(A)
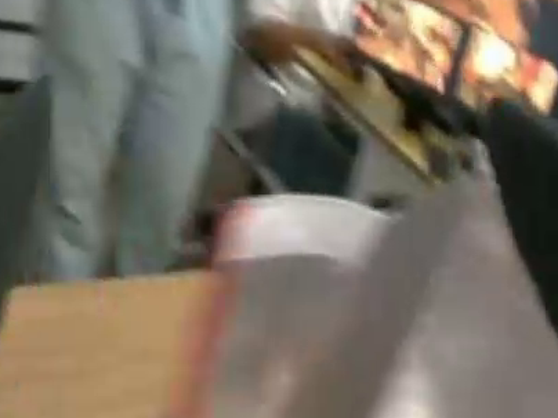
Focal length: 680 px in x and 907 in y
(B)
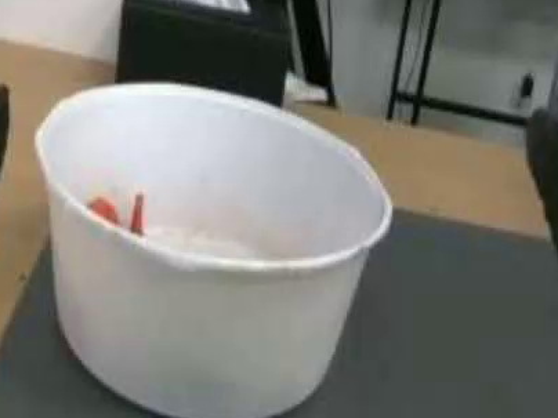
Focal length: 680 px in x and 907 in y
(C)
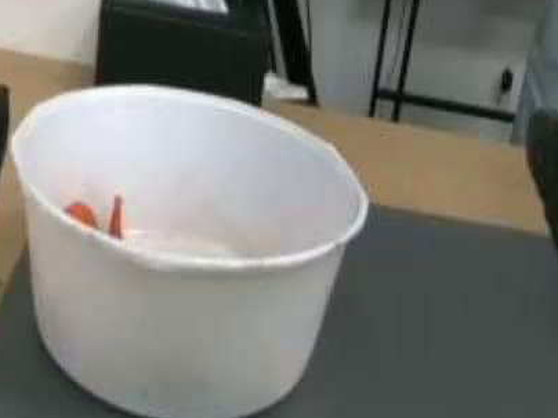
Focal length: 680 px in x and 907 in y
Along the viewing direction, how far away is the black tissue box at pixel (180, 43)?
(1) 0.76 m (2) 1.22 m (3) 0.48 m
1
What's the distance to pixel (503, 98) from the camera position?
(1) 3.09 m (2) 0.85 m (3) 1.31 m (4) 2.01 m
1
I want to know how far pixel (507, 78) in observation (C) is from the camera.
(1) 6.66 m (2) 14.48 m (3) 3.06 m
3
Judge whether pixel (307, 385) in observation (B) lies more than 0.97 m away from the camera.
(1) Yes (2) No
2
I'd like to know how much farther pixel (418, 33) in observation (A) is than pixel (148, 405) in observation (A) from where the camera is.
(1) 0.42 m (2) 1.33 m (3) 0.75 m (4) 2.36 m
3
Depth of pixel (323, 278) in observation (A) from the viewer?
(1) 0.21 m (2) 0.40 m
2
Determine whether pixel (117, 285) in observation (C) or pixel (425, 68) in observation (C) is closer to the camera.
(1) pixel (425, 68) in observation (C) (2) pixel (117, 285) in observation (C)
2
